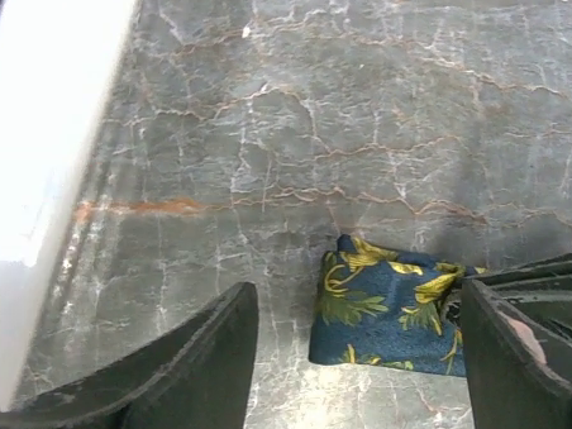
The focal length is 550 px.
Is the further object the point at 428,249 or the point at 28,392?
the point at 428,249

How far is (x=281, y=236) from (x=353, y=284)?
36 millimetres

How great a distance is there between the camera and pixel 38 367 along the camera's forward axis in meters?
0.187

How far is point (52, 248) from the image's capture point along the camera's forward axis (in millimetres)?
89

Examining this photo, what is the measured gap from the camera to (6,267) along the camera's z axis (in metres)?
0.087

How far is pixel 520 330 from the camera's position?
9.9 cm

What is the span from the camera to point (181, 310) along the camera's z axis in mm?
194

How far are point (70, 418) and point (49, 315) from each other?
13.2cm

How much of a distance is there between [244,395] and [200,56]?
0.386 ft

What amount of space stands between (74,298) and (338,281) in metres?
0.086

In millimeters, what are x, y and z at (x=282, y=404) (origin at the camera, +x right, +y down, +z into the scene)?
(-1, 69, 200)

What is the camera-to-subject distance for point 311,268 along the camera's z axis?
0.660 feet

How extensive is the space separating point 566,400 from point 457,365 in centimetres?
13.1

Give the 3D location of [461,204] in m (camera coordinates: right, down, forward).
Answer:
(0.070, -0.004, 0.211)

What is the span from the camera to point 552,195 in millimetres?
217

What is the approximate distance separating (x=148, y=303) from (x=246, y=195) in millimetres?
49

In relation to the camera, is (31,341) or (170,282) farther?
(170,282)

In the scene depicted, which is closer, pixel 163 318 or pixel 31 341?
pixel 31 341

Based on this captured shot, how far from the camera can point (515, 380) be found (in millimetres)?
86

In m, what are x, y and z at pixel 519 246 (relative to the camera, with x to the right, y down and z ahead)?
(0.097, 0.013, 0.215)

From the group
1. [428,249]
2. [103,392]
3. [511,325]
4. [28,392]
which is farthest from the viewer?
[428,249]

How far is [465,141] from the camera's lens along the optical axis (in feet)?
0.690

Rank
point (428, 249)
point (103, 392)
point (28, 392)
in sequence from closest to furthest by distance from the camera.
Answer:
point (103, 392) → point (28, 392) → point (428, 249)
